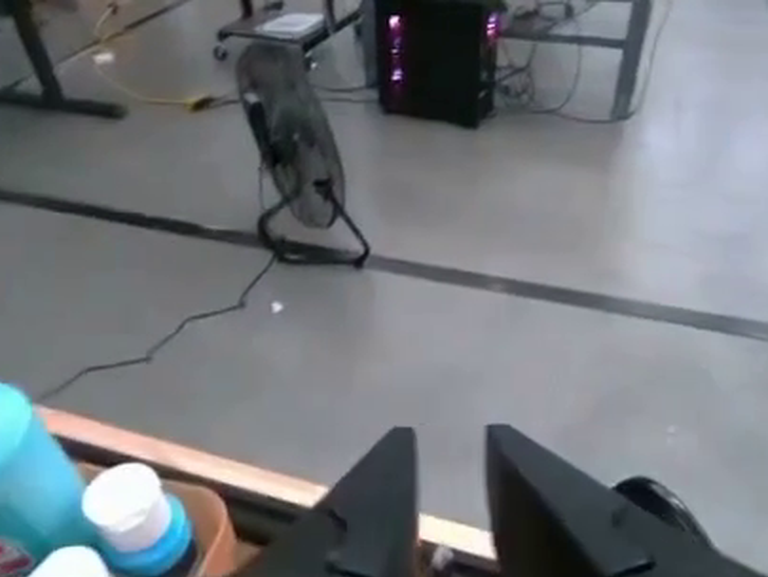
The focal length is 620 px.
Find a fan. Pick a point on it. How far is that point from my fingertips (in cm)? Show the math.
Where the fingertips would meet: pixel (460, 445), depth ~ 10.9 cm
Fan: pixel (285, 114), depth ~ 164.5 cm
Forward = object depth - fingertip depth = 164.5 - 10.9 = 153.6 cm
Right of the fingertips ~ -32.0 cm
Down from the fingertips ~ -62.3 cm
Total distance = sqrt(forward**2 + right**2 + down**2) = sqrt(153.6**2 + (-32.0)**2 + (-62.3)**2) = 168.8 cm
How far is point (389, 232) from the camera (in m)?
1.984
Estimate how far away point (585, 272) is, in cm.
180.9
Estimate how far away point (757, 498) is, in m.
1.266
